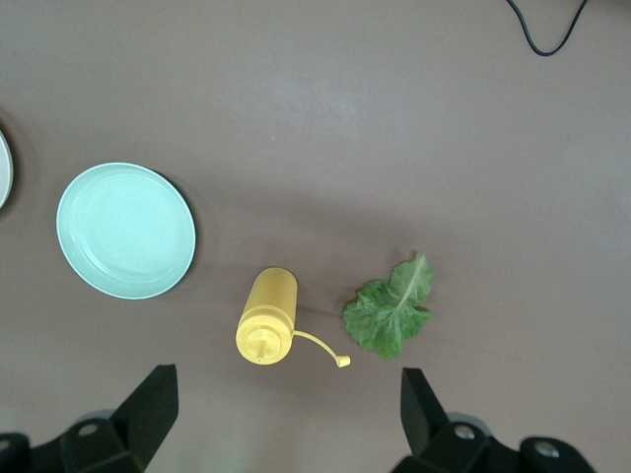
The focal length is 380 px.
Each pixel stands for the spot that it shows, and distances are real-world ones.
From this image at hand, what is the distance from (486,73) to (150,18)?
0.449 meters

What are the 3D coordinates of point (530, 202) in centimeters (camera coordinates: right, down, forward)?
(30.4, -5.1, 54.0)

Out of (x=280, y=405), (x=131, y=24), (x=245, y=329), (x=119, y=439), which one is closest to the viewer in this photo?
(x=119, y=439)

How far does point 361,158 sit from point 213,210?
0.225m

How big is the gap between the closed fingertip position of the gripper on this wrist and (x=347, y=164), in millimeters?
408

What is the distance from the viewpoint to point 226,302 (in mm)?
587

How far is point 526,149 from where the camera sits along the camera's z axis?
523mm

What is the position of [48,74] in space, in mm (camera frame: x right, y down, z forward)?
(-367, -223, 515)

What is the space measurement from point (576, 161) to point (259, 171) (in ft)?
1.449

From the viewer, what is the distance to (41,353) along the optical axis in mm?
614

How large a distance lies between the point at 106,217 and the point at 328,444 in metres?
0.511

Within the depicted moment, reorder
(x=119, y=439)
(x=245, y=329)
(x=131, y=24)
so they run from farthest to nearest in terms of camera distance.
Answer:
(x=131, y=24)
(x=245, y=329)
(x=119, y=439)

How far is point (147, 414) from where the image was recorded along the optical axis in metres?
0.123

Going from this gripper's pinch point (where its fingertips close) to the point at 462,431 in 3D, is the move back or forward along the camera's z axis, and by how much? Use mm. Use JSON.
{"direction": "back", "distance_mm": 60}

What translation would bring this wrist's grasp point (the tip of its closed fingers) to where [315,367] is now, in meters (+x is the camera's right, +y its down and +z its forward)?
(0.008, 0.147, 0.447)

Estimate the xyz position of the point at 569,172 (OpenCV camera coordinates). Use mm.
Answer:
(352, -91, 529)

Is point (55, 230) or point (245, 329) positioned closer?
point (245, 329)

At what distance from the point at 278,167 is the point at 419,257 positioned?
0.775 feet

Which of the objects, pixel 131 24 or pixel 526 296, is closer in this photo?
pixel 131 24

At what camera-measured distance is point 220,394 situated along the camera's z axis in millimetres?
626

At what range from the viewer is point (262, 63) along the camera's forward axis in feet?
1.660

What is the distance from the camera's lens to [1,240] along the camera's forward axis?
57.0cm

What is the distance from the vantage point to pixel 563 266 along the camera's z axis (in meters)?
0.562

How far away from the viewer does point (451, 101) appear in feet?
1.676

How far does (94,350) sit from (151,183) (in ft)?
0.972

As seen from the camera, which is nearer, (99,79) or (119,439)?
(119,439)

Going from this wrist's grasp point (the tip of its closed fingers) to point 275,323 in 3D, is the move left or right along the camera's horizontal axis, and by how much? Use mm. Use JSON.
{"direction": "left", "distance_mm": 36}
